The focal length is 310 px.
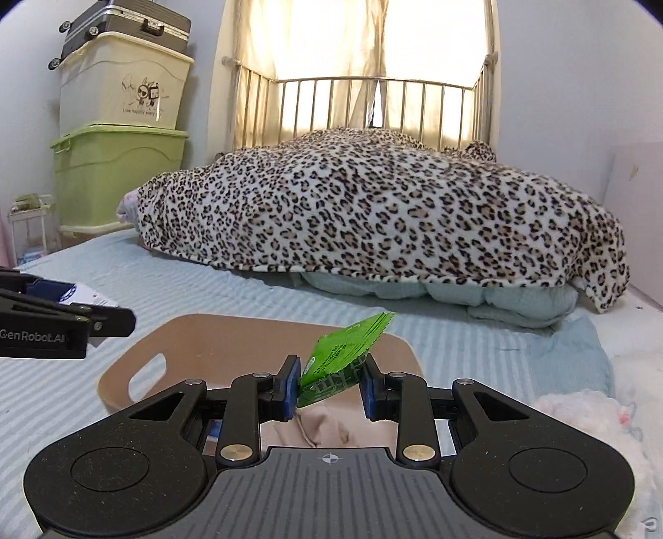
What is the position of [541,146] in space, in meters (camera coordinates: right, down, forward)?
(0.879, -0.601, 0.963)

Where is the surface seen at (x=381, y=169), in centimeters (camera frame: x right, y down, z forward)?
(11.9, -28.0, 67.1)

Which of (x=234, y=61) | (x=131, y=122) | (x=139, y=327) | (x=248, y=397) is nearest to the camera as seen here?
(x=248, y=397)

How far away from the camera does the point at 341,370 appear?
4.43 inches

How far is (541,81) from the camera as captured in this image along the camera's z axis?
84.7 centimetres

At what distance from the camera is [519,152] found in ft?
3.328

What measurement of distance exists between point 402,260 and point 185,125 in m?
1.518

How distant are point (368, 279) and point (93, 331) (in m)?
0.597

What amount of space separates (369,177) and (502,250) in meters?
0.331

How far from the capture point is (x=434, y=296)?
2.348ft

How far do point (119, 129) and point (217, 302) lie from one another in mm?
995

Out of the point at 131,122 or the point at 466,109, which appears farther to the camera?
the point at 466,109

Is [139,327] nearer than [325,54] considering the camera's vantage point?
Yes

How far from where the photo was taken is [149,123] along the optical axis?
1142 mm

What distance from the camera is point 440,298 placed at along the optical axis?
2.326 feet

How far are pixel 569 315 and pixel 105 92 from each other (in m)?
1.752

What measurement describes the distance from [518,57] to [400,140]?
0.770 metres

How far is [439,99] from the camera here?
5.211 feet

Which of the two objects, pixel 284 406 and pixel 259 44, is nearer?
pixel 284 406

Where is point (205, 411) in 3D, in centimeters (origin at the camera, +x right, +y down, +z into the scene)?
(-3.7, 3.6, 8.2)

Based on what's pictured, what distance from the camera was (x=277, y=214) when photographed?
71.5cm

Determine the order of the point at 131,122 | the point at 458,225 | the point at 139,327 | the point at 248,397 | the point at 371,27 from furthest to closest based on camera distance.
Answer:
the point at 371,27 > the point at 131,122 > the point at 458,225 > the point at 139,327 > the point at 248,397

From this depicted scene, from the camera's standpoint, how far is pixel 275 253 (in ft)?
2.442
